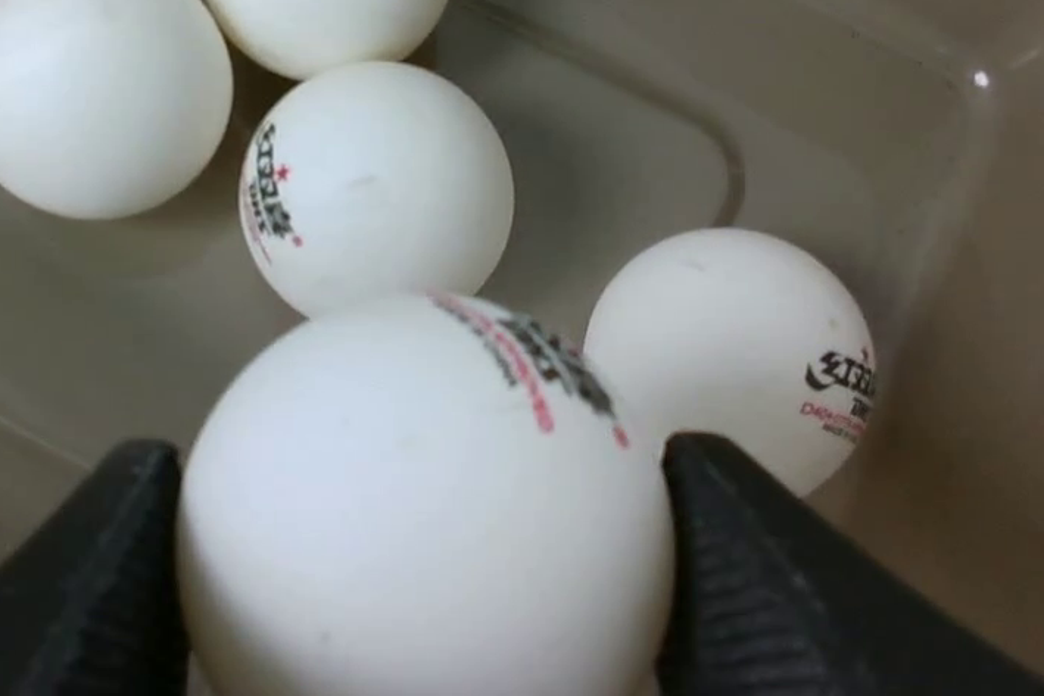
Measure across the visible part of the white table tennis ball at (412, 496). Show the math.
Real span ≈ 3.7 cm
Edge pixels: (181, 496), (666, 496)
Span in pixels = 666 - 181 = 485 px
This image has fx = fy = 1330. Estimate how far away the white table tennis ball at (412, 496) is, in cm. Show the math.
Depth = focal length · real span / span in pixels = 1330 · 3.7 / 485 = 10.1 cm
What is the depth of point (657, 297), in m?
0.186
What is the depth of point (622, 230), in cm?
21.8
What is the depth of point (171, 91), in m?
0.182
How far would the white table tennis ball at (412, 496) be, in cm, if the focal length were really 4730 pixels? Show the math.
Depth = focal length · real span / span in pixels = 4730 · 3.7 / 485 = 36.1 cm
